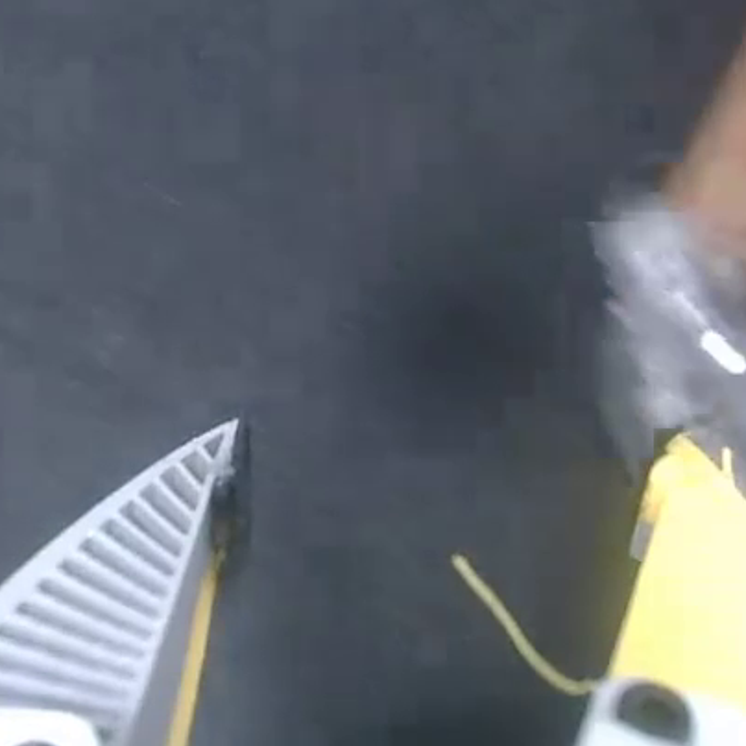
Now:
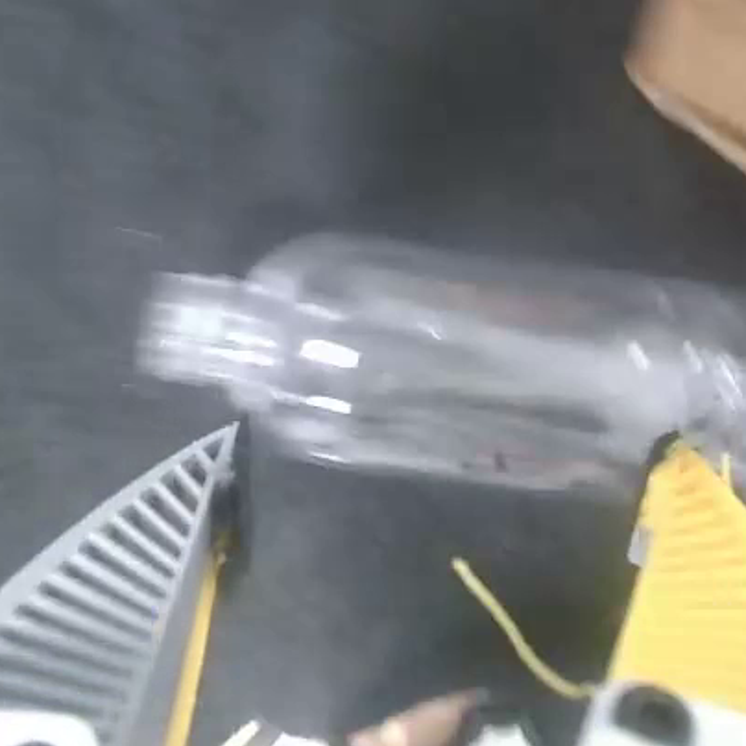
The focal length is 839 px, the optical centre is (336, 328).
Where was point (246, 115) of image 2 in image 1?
[312, 135]
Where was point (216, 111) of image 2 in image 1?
[288, 124]
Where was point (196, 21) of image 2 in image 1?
[299, 42]
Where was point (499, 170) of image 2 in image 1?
[513, 255]
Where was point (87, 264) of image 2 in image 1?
[116, 226]
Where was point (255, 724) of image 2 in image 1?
out of view
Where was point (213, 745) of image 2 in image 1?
out of view
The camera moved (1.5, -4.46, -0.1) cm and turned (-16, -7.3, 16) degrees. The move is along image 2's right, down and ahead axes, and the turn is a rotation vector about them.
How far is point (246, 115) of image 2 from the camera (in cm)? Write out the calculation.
Match in image 1: (312, 135)
Lens distortion: small
With the camera's turn undone = (312, 135) rotated by (16, 7.3, -16) degrees = (328, -133)
Shift in y = -133 - 115 = -248 px
Pixels from centre = -133 - 328 = -461 px
Depth = (focal length * move down - pixels from centre * move ahead) / shift = (839 * (-4.46) - (-461) * (-0.1)) / (-248) = (-3741.94 - 46.1) / (-248) = -3788.04 / (-248) = 15.3 cm
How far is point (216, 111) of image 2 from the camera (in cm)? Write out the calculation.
Match in image 1: (288, 124)
Lens distortion: small
With the camera's turn undone = (288, 124) rotated by (16, 7.3, -16) degrees = (299, -136)
Shift in y = -136 - 111 = -247 px
Pixels from centre = -136 - 328 = -464 px
Depth = (focal length * move down - pixels from centre * move ahead) / shift = (839 * (-4.46) - (-464) * (-0.1)) / (-247) = (-3741.94 - 46.4) / (-247) = -3788.34 / (-247) = 15.3 cm
